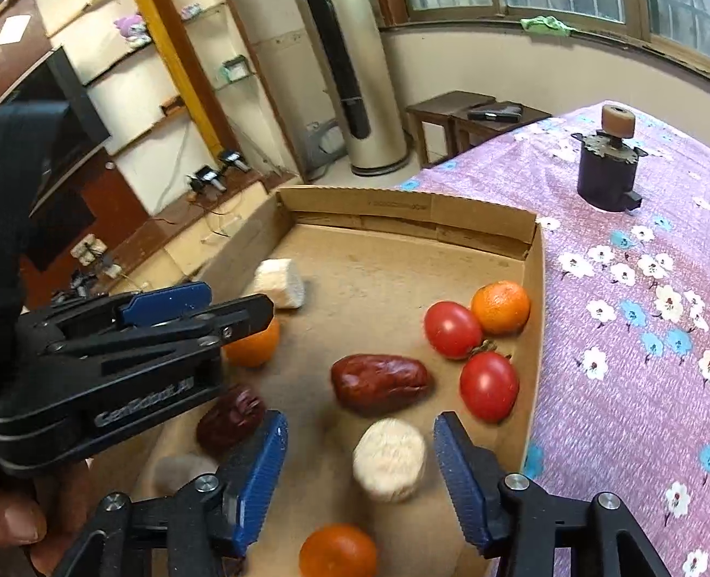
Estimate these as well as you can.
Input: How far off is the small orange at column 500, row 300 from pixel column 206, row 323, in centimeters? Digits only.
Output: 14.1
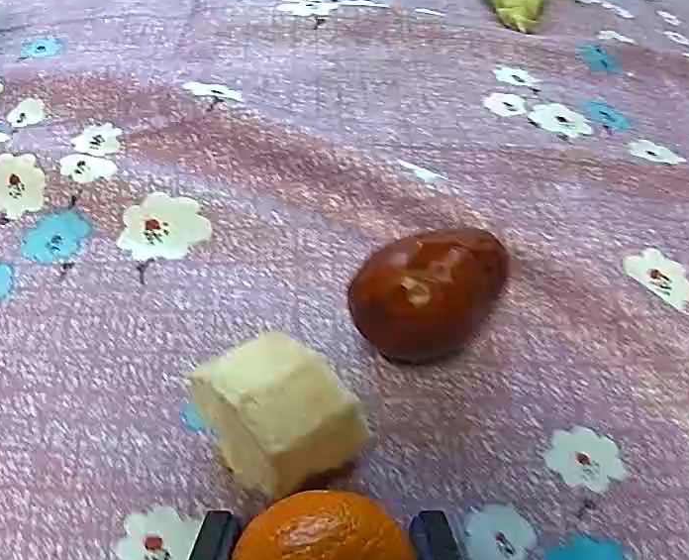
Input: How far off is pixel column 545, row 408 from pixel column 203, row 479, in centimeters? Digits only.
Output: 8.7
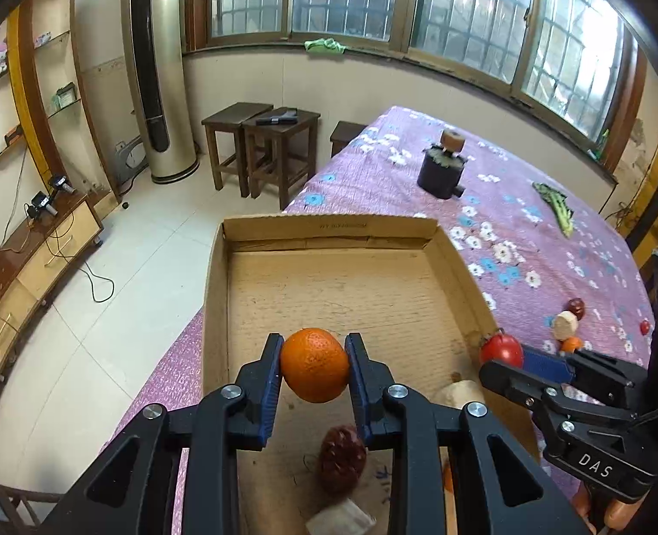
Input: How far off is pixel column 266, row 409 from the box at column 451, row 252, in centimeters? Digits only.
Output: 21.6
